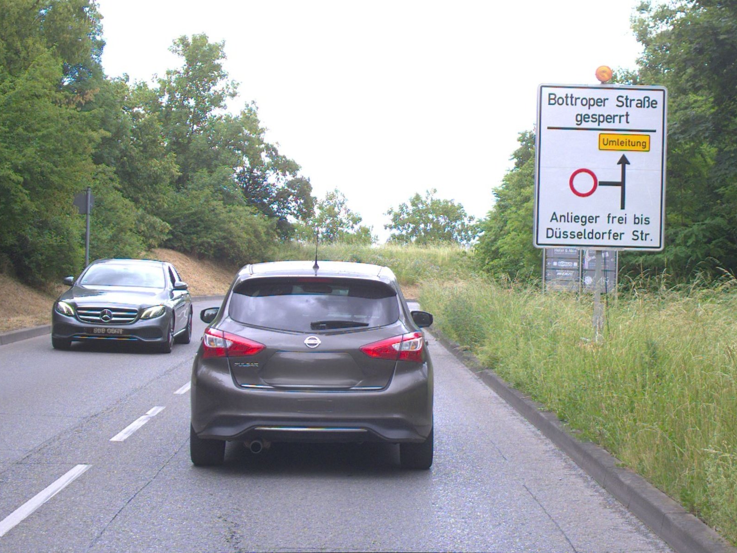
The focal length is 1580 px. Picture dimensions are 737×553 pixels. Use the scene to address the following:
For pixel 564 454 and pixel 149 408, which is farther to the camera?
pixel 149 408

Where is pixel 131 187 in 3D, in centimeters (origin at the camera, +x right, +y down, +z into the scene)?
(-851, -318, 5678)

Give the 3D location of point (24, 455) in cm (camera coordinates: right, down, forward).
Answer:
(-265, 137, 1215)

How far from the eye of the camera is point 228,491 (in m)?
10.5

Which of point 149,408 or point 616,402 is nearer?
point 616,402

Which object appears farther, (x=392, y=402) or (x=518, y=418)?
(x=518, y=418)

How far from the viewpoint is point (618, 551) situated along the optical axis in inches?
335

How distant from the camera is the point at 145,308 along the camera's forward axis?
24.8 metres

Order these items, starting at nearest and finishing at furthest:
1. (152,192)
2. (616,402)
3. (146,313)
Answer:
(616,402) < (146,313) < (152,192)

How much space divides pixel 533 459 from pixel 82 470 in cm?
359

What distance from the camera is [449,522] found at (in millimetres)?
9386

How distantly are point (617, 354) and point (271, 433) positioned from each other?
3.74 m

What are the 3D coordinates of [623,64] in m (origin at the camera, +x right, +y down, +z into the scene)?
(7.23, -5.97, 44.77)

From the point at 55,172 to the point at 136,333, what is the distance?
8.53m

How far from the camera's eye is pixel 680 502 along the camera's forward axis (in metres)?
9.35

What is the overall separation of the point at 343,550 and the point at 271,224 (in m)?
62.8

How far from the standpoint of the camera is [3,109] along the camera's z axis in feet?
105

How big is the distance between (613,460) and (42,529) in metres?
4.39

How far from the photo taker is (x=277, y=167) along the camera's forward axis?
249 ft

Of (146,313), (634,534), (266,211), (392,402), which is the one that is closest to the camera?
(634,534)

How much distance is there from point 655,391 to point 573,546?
284 centimetres

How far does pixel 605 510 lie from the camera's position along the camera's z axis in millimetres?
9995

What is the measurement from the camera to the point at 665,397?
430 inches
